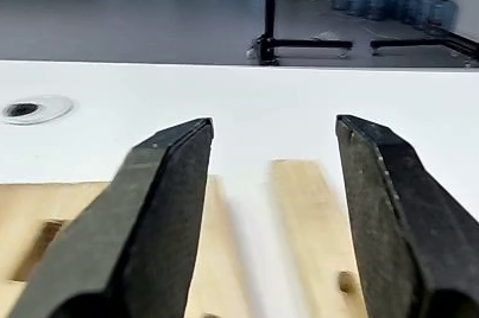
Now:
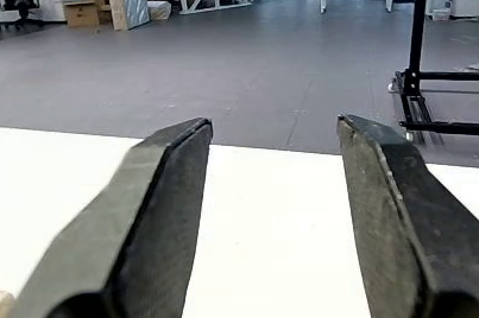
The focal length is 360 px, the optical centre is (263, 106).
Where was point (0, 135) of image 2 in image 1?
out of view
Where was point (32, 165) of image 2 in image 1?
out of view
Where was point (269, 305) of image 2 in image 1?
hidden
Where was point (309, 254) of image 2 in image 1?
hidden
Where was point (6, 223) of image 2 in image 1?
out of view
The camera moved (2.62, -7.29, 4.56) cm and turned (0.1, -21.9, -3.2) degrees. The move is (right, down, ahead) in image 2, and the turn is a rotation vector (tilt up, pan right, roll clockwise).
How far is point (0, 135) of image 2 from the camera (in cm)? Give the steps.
Match in image 1: out of view, so can't triangulate
Depth ~ 44.3 cm
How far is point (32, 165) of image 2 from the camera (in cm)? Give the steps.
Match in image 1: out of view, so can't triangulate
Depth ~ 37.8 cm
